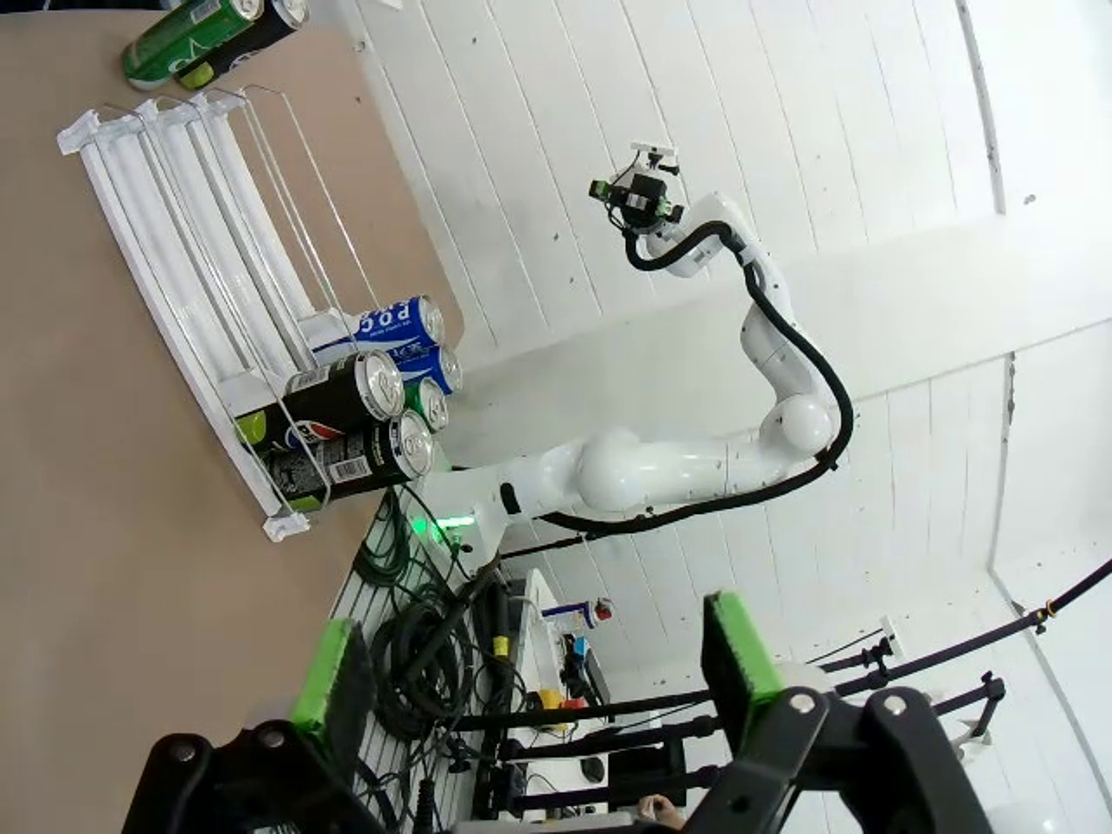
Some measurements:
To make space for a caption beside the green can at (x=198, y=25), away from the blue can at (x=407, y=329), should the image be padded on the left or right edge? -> Left
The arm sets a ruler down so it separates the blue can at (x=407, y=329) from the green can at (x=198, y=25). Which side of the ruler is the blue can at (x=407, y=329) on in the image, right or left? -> Right
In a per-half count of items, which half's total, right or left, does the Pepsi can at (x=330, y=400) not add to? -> Right
